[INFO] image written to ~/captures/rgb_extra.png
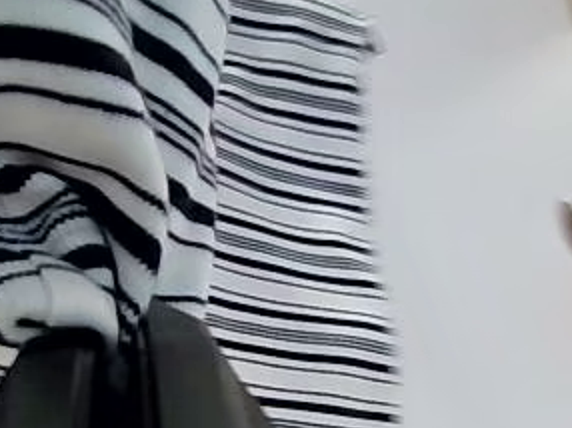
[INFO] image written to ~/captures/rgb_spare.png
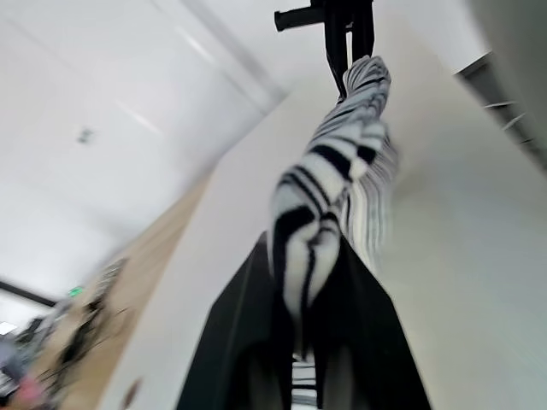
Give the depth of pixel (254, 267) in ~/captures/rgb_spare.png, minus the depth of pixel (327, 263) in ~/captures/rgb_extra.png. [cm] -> -21.5 cm.
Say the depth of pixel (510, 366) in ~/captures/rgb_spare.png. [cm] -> 15.1 cm.
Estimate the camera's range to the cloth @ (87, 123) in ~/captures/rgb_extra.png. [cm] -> 9.2 cm.
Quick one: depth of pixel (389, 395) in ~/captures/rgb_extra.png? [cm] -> 28.5 cm.
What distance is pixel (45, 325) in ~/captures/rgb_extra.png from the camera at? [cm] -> 7.9 cm.
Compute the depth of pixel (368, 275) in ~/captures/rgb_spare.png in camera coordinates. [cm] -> 6.5 cm.
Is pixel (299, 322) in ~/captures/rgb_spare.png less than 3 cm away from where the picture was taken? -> No.
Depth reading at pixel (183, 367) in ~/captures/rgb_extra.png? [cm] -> 7.4 cm.
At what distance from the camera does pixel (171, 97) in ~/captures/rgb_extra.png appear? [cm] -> 11.3 cm.
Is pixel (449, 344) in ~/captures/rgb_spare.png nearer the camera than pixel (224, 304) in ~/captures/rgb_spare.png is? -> No.
